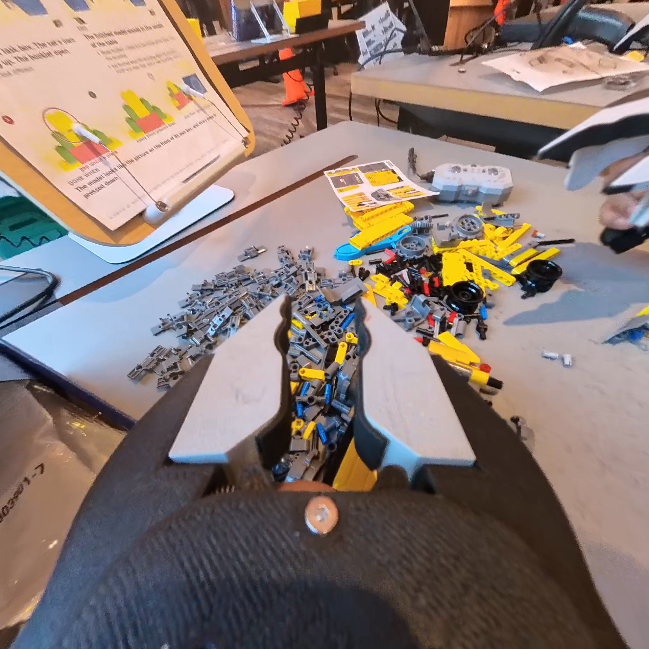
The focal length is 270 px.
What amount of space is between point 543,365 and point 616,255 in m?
0.200

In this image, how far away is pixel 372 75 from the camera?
0.593 metres

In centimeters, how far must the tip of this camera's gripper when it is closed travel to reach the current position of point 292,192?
37.9

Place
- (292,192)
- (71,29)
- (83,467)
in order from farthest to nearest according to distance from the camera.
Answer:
(292,192) > (71,29) > (83,467)

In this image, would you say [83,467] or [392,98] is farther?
[392,98]

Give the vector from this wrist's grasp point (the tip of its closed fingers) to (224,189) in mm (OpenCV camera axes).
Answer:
(-175, -223, 328)

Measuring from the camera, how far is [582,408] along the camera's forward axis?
21.1cm

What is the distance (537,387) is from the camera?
0.733ft

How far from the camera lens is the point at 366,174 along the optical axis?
48.4cm

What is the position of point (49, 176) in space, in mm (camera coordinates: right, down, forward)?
(-247, -133, 245)

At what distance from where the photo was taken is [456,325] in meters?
0.261

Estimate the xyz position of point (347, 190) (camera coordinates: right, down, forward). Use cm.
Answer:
(3.9, -22.3, 45.4)

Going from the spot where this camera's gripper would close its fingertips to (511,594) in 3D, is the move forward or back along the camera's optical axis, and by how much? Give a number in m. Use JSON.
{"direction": "back", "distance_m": 0.111}

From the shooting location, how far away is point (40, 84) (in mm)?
248

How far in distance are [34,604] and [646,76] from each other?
34.79 inches

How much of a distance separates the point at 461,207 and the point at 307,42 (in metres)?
1.769

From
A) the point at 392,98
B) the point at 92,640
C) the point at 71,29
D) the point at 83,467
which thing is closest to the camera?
the point at 92,640

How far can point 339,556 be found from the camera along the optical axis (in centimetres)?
4.5

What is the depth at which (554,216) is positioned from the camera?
0.368 m

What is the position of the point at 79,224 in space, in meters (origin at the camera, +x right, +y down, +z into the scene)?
(-0.233, -0.095, 0.259)

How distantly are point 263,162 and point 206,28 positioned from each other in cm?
416.6

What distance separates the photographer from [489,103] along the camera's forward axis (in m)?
0.467

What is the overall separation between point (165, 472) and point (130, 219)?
0.327 metres

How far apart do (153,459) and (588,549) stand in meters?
0.240

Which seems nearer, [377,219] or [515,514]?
[515,514]

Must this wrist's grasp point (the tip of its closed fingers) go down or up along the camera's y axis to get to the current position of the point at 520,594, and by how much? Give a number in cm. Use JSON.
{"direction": "down", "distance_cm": 5.6}
